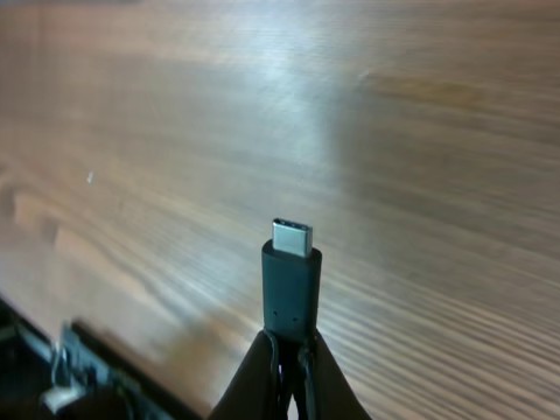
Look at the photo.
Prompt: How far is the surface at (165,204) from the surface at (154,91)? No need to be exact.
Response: About 5 inches.

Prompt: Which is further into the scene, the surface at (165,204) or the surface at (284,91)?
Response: My answer is the surface at (165,204).

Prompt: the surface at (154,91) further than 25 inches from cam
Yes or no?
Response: No

